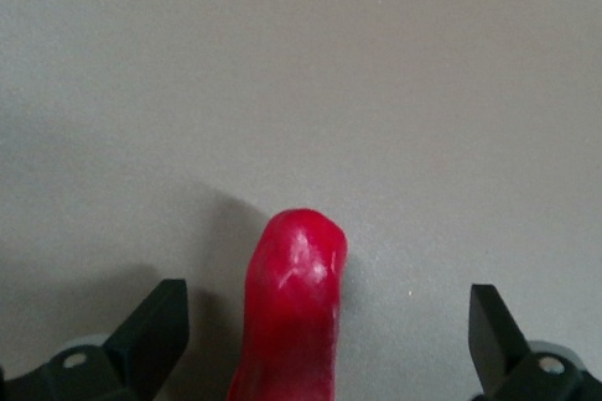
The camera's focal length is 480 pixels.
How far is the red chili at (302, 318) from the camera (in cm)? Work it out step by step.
True size ≈ 2.7 cm
Opposite edges: (244, 313), (337, 321)
Apparent size = √((337 - 244)² + (321 - 313)²) = 93 px
Depth = focal length × true size / apparent size = 480 × 2.7 / 93 = 13.9 cm
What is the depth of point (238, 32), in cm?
18.2
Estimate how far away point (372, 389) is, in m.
0.183
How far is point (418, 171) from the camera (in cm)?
20.5
